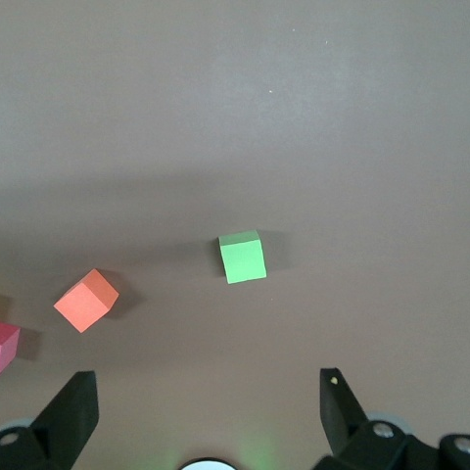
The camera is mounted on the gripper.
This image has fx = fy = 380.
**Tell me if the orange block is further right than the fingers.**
no

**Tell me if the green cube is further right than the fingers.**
yes

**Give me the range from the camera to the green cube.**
55.1cm

